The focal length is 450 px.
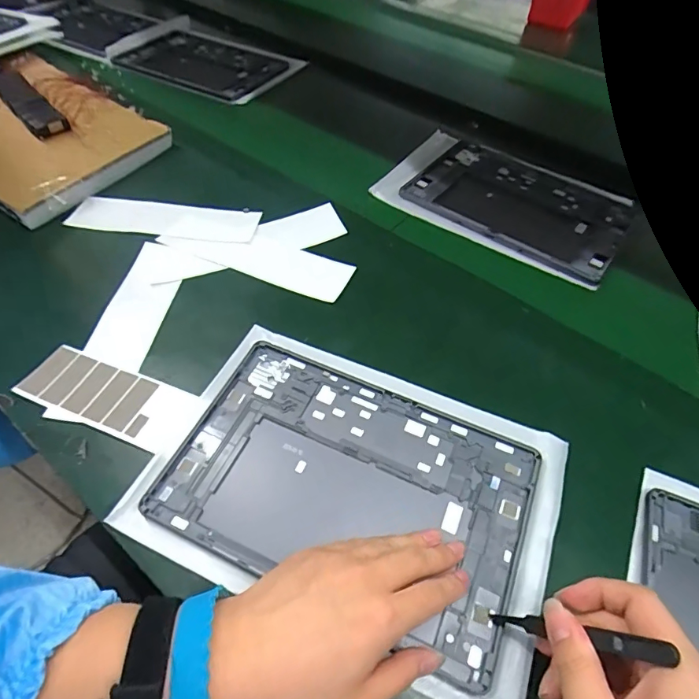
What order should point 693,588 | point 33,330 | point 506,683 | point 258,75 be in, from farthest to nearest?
point 258,75 > point 33,330 > point 693,588 > point 506,683

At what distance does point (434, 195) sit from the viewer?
563 mm

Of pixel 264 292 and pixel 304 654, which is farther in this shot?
pixel 264 292

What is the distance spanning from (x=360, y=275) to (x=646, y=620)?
13.80 inches

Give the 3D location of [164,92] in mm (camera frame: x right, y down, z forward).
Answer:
(-295, -410, 721)

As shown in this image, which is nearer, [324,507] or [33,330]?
[324,507]

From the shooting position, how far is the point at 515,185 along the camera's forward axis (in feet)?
1.936

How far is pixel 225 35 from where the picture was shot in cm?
86.1

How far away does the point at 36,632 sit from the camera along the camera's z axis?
223mm

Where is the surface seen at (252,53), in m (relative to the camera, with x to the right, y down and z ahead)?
(-0.173, -0.526, 0.805)

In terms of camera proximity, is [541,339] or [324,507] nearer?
[324,507]

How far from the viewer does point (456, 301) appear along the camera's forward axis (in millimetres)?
436

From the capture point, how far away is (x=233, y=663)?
21.9cm

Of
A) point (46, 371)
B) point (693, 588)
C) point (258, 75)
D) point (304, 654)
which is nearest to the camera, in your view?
point (304, 654)

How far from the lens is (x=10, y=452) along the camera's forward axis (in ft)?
2.151

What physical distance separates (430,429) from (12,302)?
0.451 m

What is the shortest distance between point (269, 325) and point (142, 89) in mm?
529

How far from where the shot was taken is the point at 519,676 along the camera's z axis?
0.269m

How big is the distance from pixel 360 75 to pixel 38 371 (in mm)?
698

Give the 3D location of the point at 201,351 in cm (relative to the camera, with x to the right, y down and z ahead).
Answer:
(-13.5, 0.2, 41.2)

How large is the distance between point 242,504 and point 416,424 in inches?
5.79

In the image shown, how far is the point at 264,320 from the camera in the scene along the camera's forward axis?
43.0cm

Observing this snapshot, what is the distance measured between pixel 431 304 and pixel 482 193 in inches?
8.96
